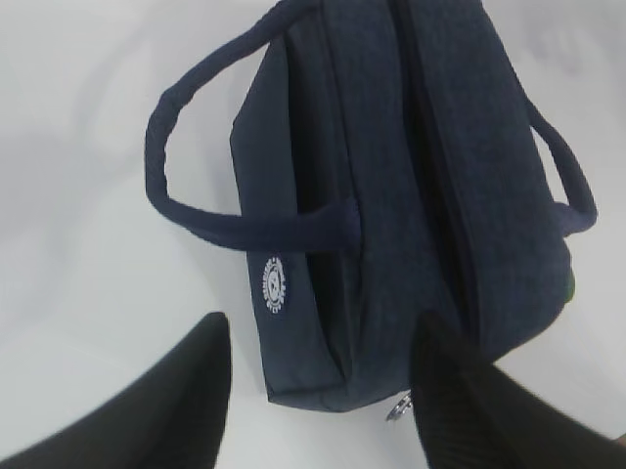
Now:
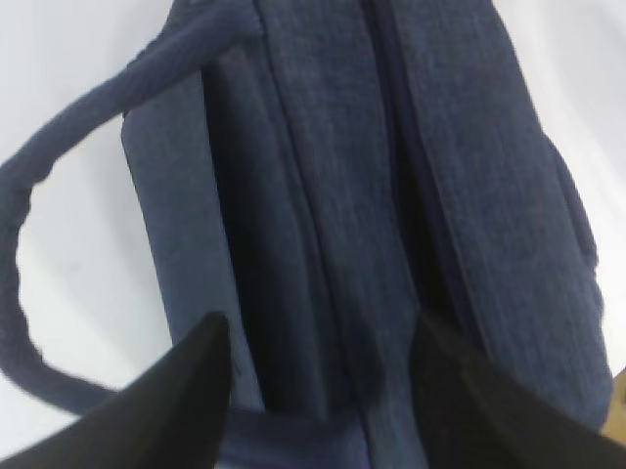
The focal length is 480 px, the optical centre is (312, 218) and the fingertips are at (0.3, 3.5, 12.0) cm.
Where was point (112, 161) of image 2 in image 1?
[222, 168]
